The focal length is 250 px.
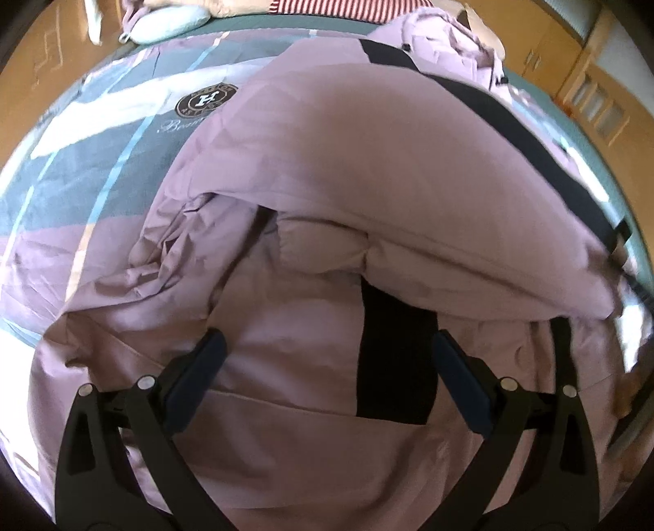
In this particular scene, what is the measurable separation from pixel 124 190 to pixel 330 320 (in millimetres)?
203

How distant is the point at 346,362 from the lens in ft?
0.34

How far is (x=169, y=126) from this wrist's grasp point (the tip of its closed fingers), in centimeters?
24.7

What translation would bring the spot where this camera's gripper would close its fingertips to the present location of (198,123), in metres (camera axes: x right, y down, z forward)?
(-0.127, -0.169, 0.069)

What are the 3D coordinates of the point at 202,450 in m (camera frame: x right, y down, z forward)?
(-0.051, 0.078, 0.071)

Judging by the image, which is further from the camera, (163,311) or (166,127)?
(166,127)

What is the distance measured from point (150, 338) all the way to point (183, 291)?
2.7cm

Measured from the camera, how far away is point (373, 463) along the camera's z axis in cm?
7.7

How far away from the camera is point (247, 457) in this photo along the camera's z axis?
7.3 cm

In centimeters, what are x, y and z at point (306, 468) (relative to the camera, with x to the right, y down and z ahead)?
(-0.8, 8.1, 7.3)

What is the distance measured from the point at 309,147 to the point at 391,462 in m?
0.14

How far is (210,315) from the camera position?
99 mm

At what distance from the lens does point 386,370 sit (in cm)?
10.6

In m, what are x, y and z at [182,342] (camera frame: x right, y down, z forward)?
(-0.061, 0.035, 0.089)

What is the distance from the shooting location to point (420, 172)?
10.2 cm

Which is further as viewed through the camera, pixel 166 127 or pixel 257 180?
pixel 166 127

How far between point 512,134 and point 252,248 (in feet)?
0.64

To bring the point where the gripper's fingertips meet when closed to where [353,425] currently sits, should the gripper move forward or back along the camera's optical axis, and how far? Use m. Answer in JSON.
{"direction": "back", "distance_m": 0.042}

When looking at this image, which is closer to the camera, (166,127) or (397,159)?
(397,159)

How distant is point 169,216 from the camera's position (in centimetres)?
10.0

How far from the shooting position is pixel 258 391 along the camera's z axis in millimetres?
92

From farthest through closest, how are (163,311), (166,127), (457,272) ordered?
(166,127) > (457,272) > (163,311)

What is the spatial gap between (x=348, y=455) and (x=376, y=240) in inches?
3.67

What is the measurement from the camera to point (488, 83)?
0.25 m

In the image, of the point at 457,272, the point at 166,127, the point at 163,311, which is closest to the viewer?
the point at 163,311

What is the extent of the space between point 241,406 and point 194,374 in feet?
0.09

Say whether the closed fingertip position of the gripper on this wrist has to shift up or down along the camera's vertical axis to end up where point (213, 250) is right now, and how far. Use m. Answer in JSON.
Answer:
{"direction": "up", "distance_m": 0.039}
